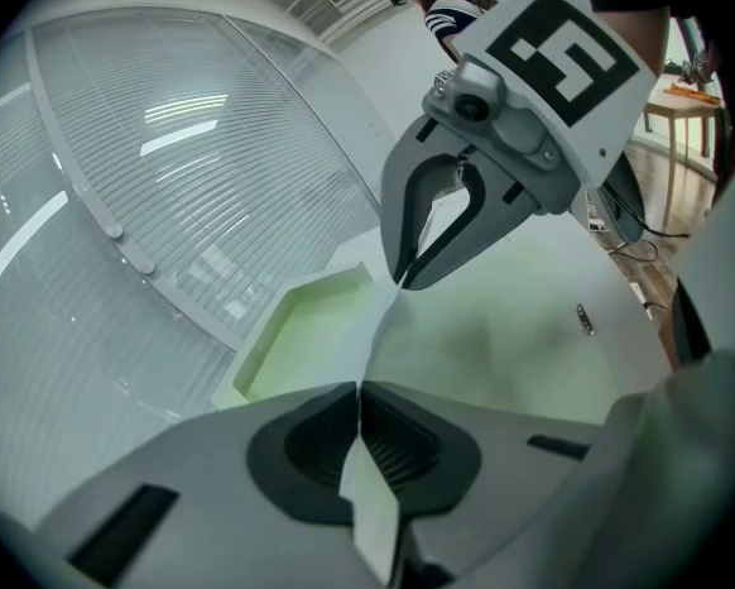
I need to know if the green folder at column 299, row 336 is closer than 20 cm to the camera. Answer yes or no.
No.
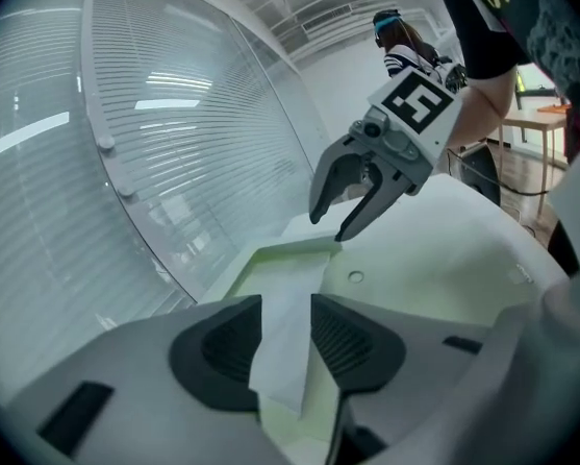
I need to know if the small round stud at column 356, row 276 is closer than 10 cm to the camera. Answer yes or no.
No.
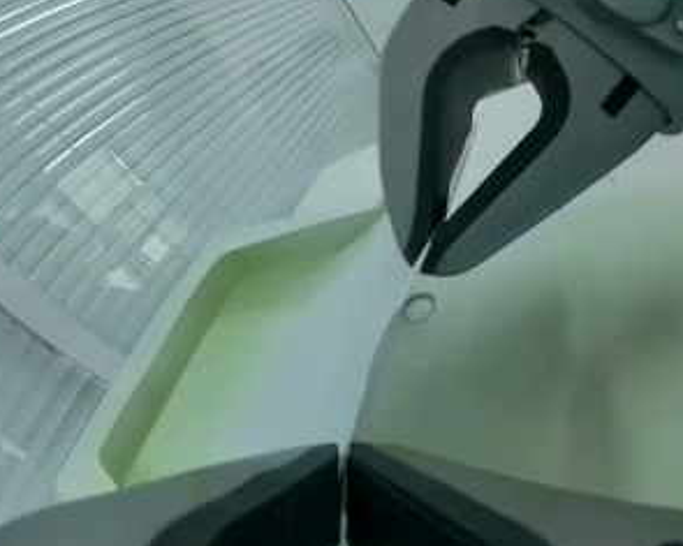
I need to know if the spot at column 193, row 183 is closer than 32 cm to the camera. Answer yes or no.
No.
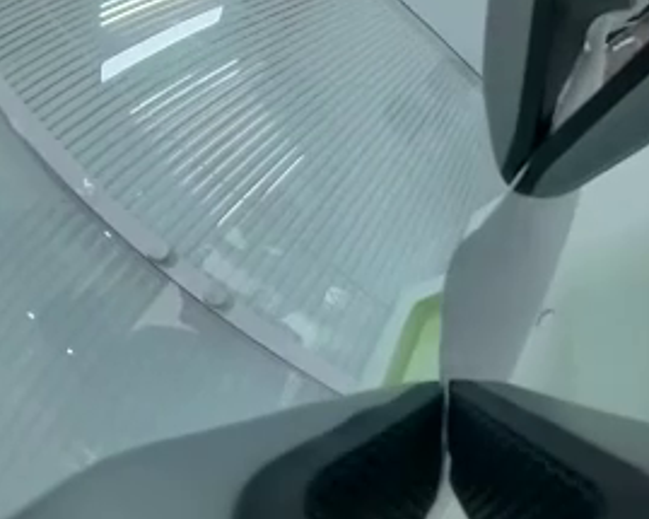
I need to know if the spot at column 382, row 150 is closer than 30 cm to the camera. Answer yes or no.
No.
